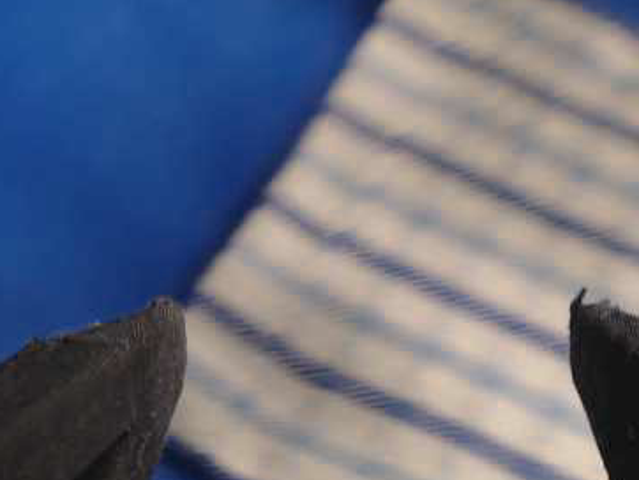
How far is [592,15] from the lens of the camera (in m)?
0.27

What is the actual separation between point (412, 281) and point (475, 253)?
0.01 meters

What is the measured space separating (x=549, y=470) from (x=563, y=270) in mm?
44

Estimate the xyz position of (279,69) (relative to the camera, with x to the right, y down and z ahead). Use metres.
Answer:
(-0.009, -0.038, 0.255)

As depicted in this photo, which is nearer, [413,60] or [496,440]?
[496,440]

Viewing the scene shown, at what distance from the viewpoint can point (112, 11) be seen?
0.26 meters

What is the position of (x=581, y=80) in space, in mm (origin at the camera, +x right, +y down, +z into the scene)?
(60, -37, 258)

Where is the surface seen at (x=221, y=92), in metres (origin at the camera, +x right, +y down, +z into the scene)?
(-0.022, -0.033, 0.251)

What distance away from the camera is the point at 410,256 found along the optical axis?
23.2 cm

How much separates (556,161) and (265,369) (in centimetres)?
8.1

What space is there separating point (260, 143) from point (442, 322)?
0.06 m

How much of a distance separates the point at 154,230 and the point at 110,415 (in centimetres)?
11.7

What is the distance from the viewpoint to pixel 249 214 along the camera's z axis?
0.774 ft

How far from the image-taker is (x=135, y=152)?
0.24 m

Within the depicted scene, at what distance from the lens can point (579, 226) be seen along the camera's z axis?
23.8 centimetres

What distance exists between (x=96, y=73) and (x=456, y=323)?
0.322 feet

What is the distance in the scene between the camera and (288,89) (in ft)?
0.83

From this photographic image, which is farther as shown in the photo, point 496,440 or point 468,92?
point 468,92

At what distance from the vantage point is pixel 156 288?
0.742ft

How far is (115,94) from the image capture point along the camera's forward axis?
9.84 inches
